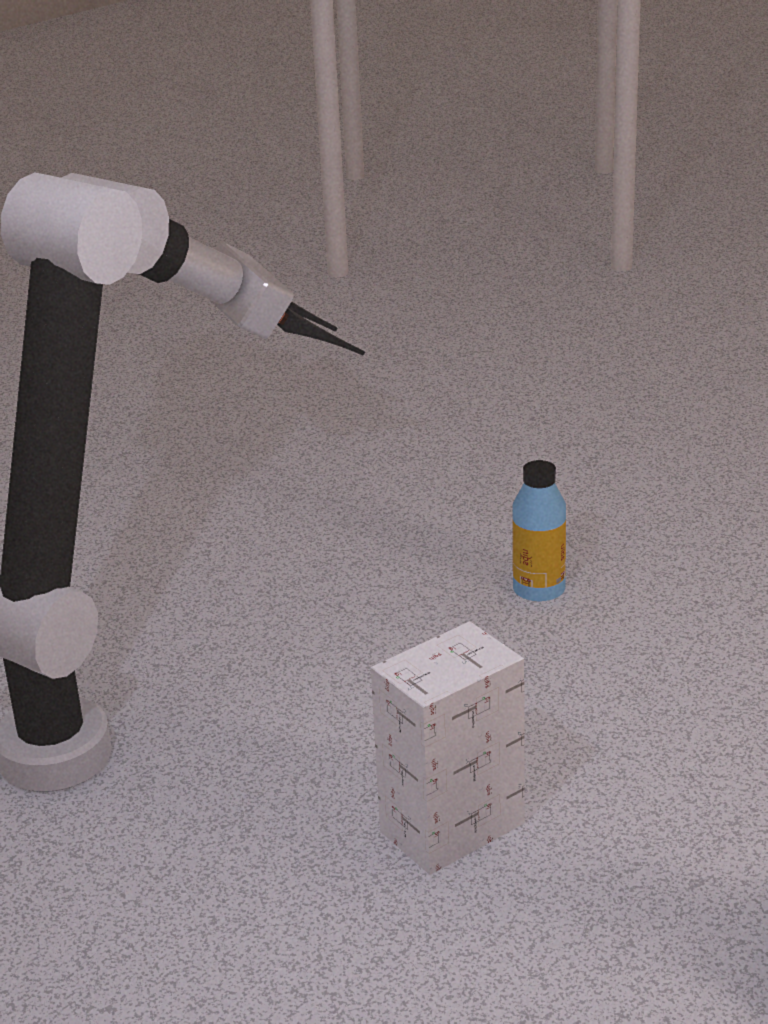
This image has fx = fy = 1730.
Input: What's the distance from my viewpoint to the spot at pixel [381, 264]?
Output: 2.36 m
Input: Give me the depth of the box at [449, 745].
Output: 1.27 m
Input: What is the true 3D distance from the box at [449, 745] to the spot at pixel [514, 826]?
Output: 0.13 m
